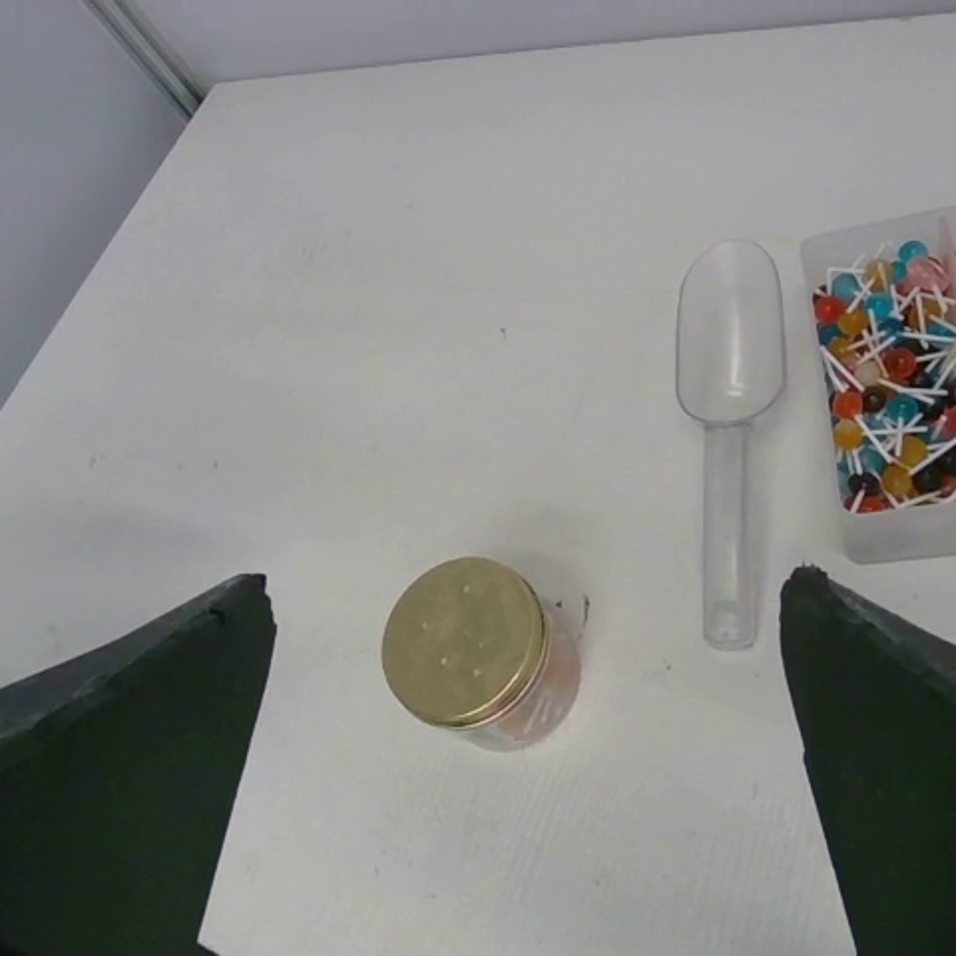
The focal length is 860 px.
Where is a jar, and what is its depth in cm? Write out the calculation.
Pixel: (478, 652)
Opposite edges: (416, 582), (539, 739)
Size in the image = √((539 - 416)² + (739 - 582)²) = 199 px
True size ≈ 10.0 cm
Depth = focal length · true size / size in the image = 860 · 10.0 / 199 = 43.2 cm
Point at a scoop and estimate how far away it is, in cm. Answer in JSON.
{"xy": [731, 353], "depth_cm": 51.3}
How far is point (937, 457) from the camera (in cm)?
40.7
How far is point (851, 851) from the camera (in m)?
0.116
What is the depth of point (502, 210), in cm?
64.7
